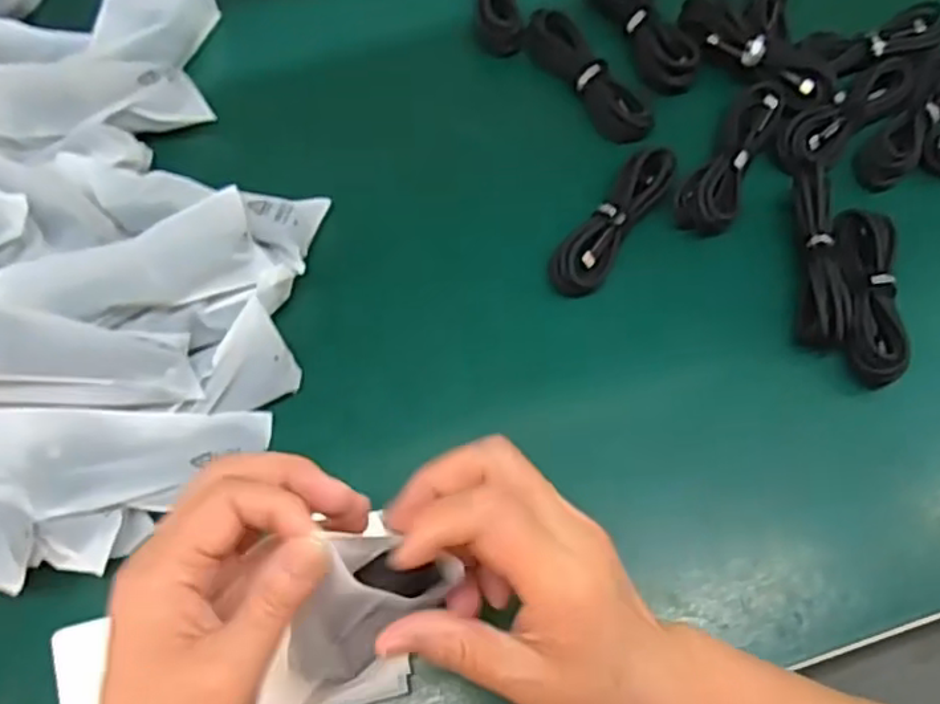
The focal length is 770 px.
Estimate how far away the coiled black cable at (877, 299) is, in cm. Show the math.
Endpoints: (867, 211), (879, 389)
Actual size ≈ 10.5 cm
Size in the image = √((879 − 867)² + (389 − 211)²) = 178 px
Depth = focal length × actual size / size in the image = 770 × 10.5 / 178 = 45.4 cm
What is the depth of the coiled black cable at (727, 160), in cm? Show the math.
Endpoints: (766, 82), (695, 233)
Actual size ≈ 10.4 cm
Size in the image = √((766 − 695)² + (233 − 82)²) = 167 px
Depth = focal length × actual size / size in the image = 770 × 10.4 / 167 = 48.0 cm
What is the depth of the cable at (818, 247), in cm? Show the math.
Endpoints: (819, 166), (823, 351)
Actual size ≈ 10.8 cm
Size in the image = √((823 − 819)² + (351 − 166)²) = 185 px
Depth = focal length × actual size / size in the image = 770 × 10.8 / 185 = 45.0 cm
